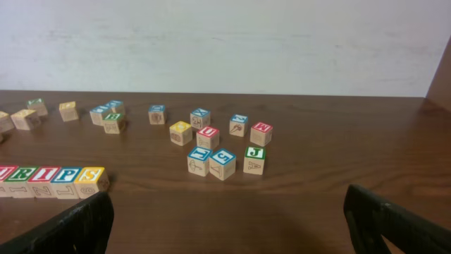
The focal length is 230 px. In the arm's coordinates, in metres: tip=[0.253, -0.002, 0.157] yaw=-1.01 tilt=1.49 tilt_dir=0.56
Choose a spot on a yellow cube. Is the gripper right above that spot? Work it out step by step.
Yellow cube: pixel (92, 178)
Going straight down, the gripper lands: below the image
Offset right in the image: about -0.171 m
Offset up in the image: about 0.160 m
Image right, in the arm's axes = (cos(yaw), sin(yaw)) = (cos(-1.01), sin(-1.01)) = (0.532, -0.847)
Image up, in the arm's axes = (-sin(yaw), cos(yaw)) = (0.847, 0.532)
Move = offset right * image right + offset up * image up = -0.171 * (0.532, -0.847) + 0.160 * (0.847, 0.532) = (0.045, 0.230) m
New position = tip + move = (0.253, -0.002) + (0.045, 0.230) = (0.298, 0.228) m
Distance to move = sqrt(0.045^2 + 0.230^2) = 0.234 m
Lined up (within 0.02 m)? 0.234 >= 0.02, so no
